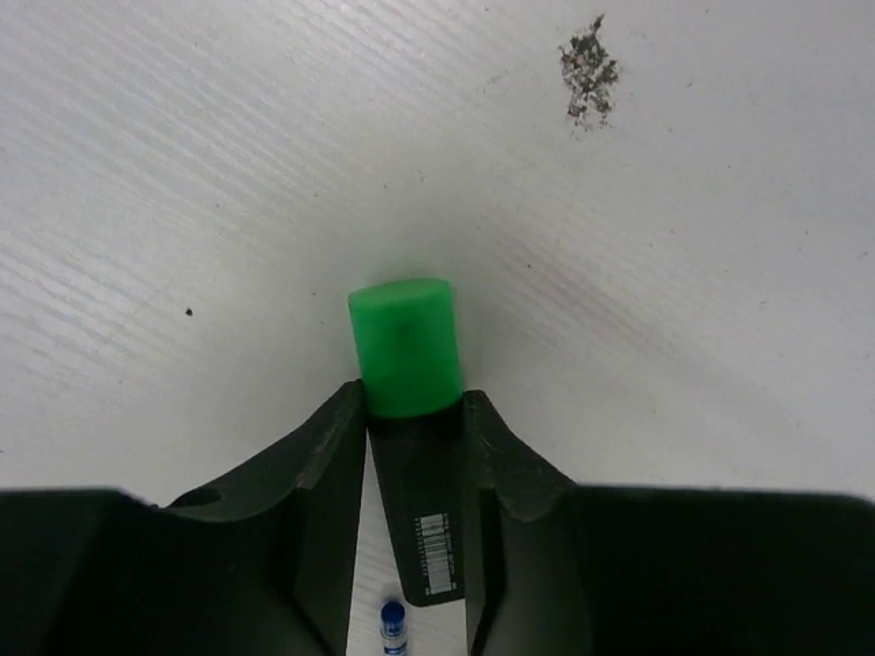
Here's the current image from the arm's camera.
How distant is the green highlighter at (402,320) from the gripper fingertips? [metres] Return JSON.
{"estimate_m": 0.033}
